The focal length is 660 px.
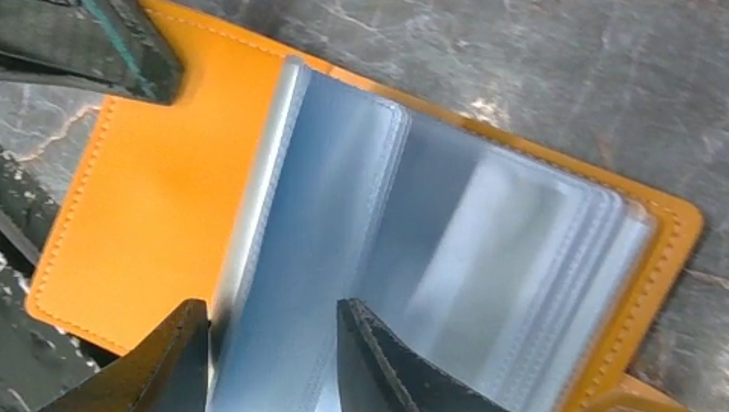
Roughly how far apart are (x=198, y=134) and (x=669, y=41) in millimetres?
119

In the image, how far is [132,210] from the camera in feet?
0.609

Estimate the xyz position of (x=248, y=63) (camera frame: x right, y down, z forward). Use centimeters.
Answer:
(-3.3, -4.0, 18.1)

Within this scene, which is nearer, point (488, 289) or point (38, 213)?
point (488, 289)

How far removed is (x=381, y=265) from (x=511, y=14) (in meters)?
0.072

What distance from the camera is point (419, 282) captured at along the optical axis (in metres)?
0.161

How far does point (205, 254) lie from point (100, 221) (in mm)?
34

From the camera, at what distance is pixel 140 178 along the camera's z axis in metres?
0.186

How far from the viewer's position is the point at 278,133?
0.427 ft

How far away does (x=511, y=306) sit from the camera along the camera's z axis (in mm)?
156

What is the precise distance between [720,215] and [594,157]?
0.095ft

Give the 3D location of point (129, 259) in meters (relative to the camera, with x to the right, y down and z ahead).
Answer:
(-0.069, 0.016, 0.185)

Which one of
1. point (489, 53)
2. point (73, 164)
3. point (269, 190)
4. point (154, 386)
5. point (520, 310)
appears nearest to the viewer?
point (154, 386)

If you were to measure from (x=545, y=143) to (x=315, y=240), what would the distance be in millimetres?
67

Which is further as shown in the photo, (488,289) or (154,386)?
(488,289)

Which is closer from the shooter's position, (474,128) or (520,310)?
(520,310)

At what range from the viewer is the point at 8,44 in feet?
0.537

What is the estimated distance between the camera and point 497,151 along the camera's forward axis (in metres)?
0.158

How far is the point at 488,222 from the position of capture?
15.8cm

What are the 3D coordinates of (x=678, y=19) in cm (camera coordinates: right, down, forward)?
(7.0, -4.2, 15.9)

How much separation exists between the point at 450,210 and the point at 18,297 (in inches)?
7.14

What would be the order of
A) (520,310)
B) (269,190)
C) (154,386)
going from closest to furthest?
(154,386)
(269,190)
(520,310)

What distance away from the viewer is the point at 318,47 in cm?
19.6
